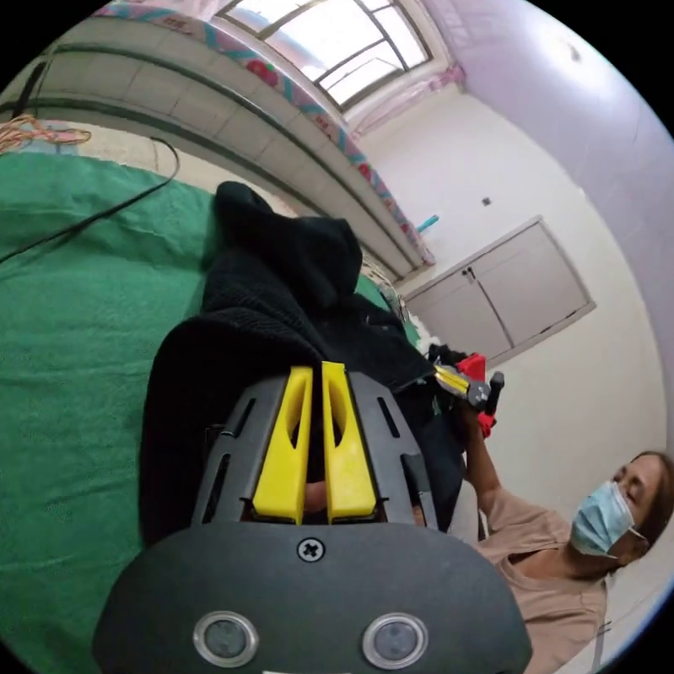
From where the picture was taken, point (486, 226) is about two hundred thirty-three centimetres away.
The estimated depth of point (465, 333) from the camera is two hundred forty-two centimetres.
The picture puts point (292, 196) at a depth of one hundred twenty-three centimetres.
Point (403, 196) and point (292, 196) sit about two hundred twenty-two centimetres from each other.
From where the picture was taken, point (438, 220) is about two hundred sixty-one centimetres away.
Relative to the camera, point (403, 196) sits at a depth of two hundred eighty-three centimetres.
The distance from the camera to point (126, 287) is nineteen centimetres.
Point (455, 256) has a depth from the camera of two hundred fifty-one centimetres.
